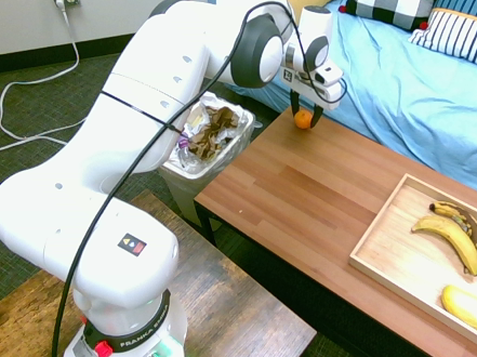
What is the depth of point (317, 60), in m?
1.01
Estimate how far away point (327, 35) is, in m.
1.06
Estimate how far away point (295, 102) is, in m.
1.27
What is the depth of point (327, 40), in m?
1.04
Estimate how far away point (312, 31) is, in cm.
101.4
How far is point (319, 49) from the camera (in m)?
1.00
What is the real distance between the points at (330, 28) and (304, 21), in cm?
7.2
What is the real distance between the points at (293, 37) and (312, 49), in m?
0.22
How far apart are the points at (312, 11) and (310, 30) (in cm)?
5.4
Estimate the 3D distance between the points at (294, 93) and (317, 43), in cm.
26.4
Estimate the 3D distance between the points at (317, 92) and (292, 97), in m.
0.12
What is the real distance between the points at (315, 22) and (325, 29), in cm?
3.3
